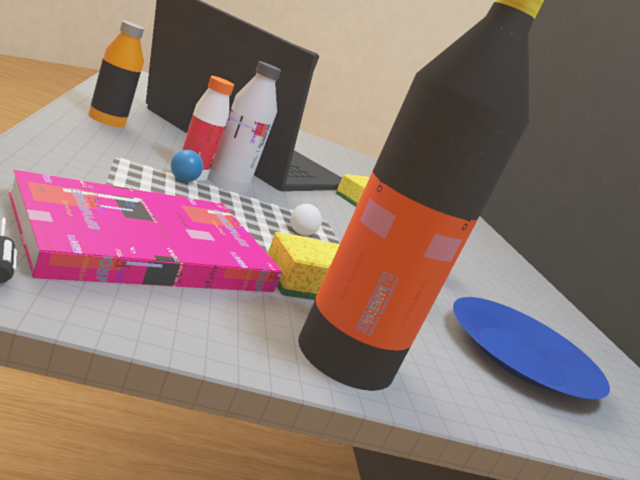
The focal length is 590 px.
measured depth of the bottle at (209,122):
73 centimeters
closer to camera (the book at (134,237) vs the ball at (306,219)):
The book
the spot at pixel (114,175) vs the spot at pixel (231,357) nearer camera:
The spot at pixel (231,357)
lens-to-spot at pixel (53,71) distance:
379 centimeters
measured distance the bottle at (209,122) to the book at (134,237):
28 centimeters
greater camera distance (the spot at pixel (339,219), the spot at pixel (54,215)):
The spot at pixel (339,219)
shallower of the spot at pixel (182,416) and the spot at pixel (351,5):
The spot at pixel (182,416)
